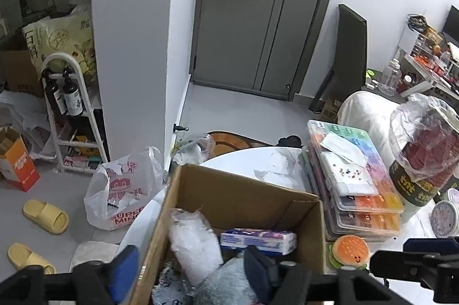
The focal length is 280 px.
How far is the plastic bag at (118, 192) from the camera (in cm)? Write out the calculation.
Actual span ≈ 29.5 cm
Opposite edges: (84, 204), (163, 177)
Apparent span = sqrt((163 - 84)^2 + (204 - 177)^2) = 83 px
Distance = focal length * actual span / apparent span = 280 * 29.5 / 83 = 99.5 cm
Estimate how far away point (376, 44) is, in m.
1.38
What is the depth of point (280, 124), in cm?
167.4
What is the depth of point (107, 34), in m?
0.76
